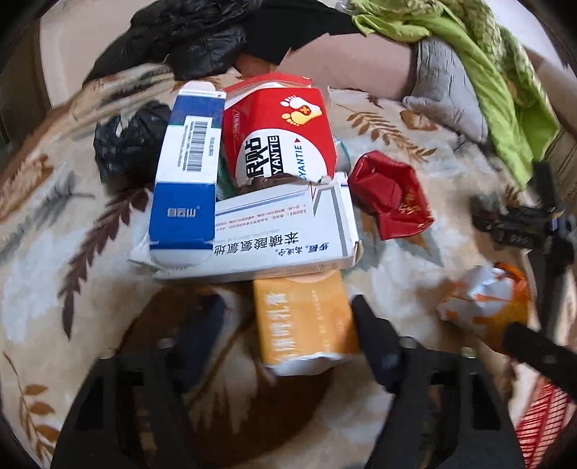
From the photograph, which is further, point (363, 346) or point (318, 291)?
point (318, 291)

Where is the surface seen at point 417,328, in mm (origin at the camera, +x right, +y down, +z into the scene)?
(86, 58, 120)

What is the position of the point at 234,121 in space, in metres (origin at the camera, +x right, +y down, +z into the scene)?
(-0.033, -0.075, 0.122)

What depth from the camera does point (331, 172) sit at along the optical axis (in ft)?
0.365

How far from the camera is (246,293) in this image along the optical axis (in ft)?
0.409

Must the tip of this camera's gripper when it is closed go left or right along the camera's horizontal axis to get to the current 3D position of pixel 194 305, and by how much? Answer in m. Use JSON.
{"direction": "left", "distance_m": 0.053}

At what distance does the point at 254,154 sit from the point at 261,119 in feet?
0.076

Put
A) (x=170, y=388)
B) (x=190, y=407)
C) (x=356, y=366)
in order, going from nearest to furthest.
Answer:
(x=170, y=388) < (x=190, y=407) < (x=356, y=366)

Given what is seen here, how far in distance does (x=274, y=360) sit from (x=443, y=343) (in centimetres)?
11.9

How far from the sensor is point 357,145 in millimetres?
241

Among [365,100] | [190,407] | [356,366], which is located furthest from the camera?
[365,100]

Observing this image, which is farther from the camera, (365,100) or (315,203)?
(365,100)

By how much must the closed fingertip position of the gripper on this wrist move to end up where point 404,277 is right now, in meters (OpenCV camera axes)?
(0.085, -0.008, 0.014)

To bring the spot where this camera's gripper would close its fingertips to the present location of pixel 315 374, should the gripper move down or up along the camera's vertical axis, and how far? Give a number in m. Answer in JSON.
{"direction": "down", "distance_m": 0.032}

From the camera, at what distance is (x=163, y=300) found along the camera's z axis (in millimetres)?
113

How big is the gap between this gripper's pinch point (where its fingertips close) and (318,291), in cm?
3.2

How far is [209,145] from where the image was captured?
0.113 meters

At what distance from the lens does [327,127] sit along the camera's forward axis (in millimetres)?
118

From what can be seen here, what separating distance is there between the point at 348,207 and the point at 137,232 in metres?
0.144

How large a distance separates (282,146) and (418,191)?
122 millimetres

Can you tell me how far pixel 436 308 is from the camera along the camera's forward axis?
0.130 meters

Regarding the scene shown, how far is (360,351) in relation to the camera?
3.47 inches

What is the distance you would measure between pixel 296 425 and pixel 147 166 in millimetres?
194

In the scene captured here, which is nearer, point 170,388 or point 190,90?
point 170,388

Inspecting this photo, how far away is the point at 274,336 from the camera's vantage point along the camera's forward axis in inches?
3.58

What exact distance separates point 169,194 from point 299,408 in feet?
0.415

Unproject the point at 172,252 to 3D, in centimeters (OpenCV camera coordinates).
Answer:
(-5.5, 0.6, 9.5)
